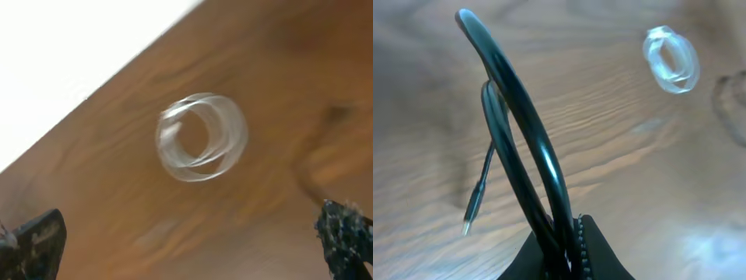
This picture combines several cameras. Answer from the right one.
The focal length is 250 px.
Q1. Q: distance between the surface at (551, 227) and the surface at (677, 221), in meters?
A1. Approx. 0.374 meters

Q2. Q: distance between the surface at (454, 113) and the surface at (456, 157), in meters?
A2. Approx. 0.047 meters

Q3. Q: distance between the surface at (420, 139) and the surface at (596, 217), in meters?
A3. Approx. 0.218 meters

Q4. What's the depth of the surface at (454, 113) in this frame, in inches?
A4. Approx. 10.5 inches

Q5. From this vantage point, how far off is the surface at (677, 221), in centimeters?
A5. Approx. 38.5 centimeters

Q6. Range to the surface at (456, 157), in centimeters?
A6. Approx. 25.6 centimeters

